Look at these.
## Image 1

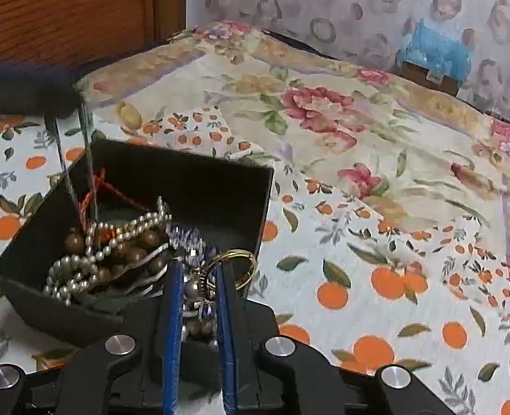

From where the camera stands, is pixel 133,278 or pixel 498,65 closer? pixel 133,278
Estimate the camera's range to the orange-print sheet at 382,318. 228mm
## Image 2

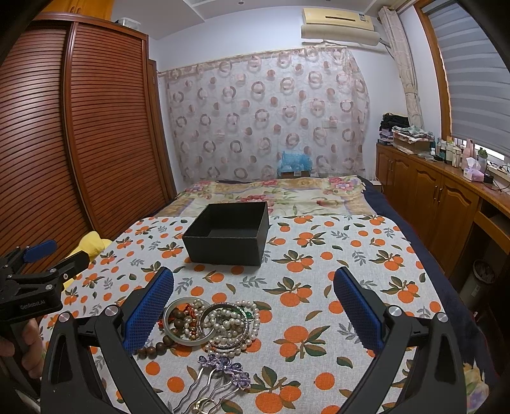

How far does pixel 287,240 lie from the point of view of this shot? 360mm
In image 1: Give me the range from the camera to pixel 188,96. 950mm
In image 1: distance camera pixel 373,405 69mm
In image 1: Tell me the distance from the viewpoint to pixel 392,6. 1625mm
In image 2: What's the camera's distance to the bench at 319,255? 313mm
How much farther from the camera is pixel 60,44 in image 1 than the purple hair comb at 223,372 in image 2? 746mm
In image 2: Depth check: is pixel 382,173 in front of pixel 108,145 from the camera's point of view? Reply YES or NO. NO
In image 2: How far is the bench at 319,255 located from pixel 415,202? 1490mm
